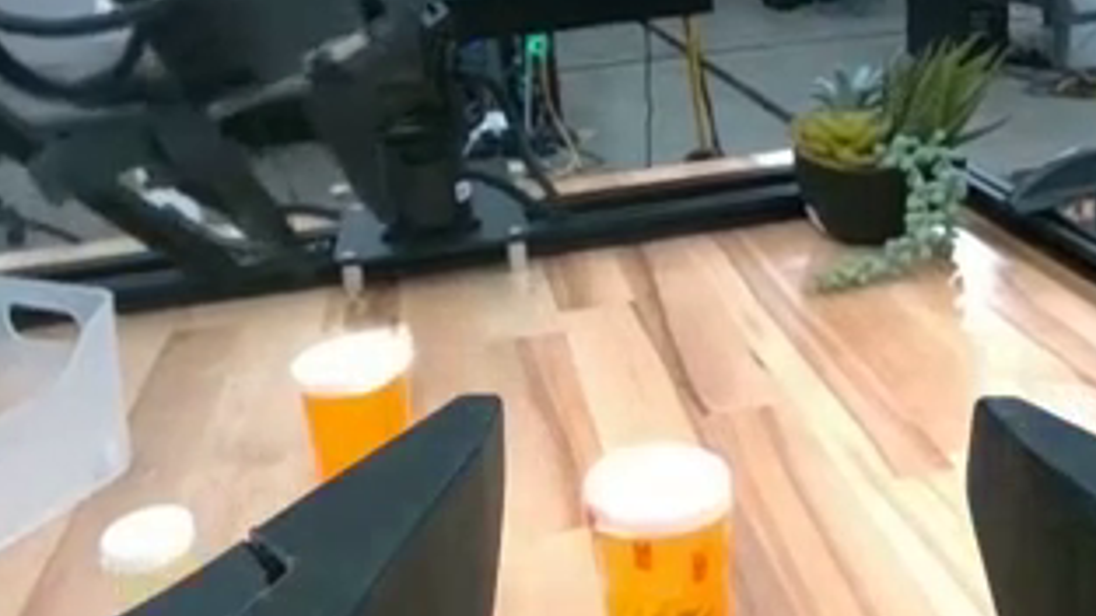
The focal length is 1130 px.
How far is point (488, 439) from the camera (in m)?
0.094
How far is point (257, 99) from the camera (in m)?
0.432
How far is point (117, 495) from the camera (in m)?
0.499
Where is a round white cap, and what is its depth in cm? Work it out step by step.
Position in the image: (148, 537)
Edge pixels: (99, 539), (194, 539)
Size in pixels = 194 - 99 = 95 px
Real size ≈ 3.9 cm
Depth = focal length · real size / size in pixels = 1130 · 3.9 / 95 = 46.4 cm
